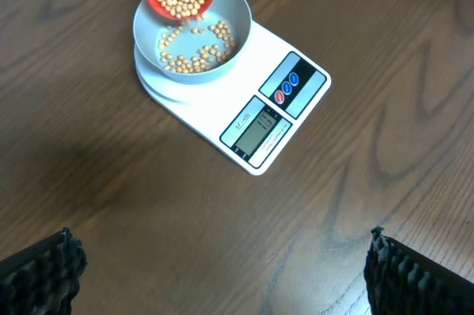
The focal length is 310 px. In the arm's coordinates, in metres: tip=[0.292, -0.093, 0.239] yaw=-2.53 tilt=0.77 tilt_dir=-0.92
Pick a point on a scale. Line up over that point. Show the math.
Scale: at (246, 109)
Going straight down, the gripper lands at: (232, 246)
Error right in the picture: about 0.016 m
Error up in the picture: about 0.146 m
Picture right, in the arm's axes = (cos(yaw), sin(yaw)) = (cos(-2.53), sin(-2.53)) = (-0.819, -0.574)
Picture up, in the arm's axes = (-sin(yaw), cos(yaw)) = (0.574, -0.819)
Move = error right * picture right + error up * picture up = 0.016 * (-0.819, -0.574) + 0.146 * (0.574, -0.819) = (0.071, -0.129) m
Goal = tip + move = (0.292, -0.093) + (0.071, -0.129) = (0.363, -0.222) m
Distance to move = sqrt(0.071^2 + (-0.129)^2) = 0.147 m
Already lined up (within 0.02 m)? 0.147 >= 0.02, so no
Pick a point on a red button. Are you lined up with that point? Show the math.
Red button: at (279, 97)
Going straight down, the gripper lands at: (232, 246)
Error right in the picture: about 0.054 m
Error up in the picture: about 0.162 m
Picture right, in the arm's axes = (cos(yaw), sin(yaw)) = (cos(-2.53), sin(-2.53)) = (-0.819, -0.574)
Picture up, in the arm's axes = (-sin(yaw), cos(yaw)) = (0.574, -0.819)
Move = error right * picture right + error up * picture up = 0.054 * (-0.819, -0.574) + 0.162 * (0.574, -0.819) = (0.049, -0.164) m
Goal = tip + move = (0.292, -0.093) + (0.049, -0.164) = (0.341, -0.257) m
Distance to move = sqrt(0.049^2 + (-0.164)^2) = 0.171 m
Lined up (within 0.02 m)? 0.171 >= 0.02, so no
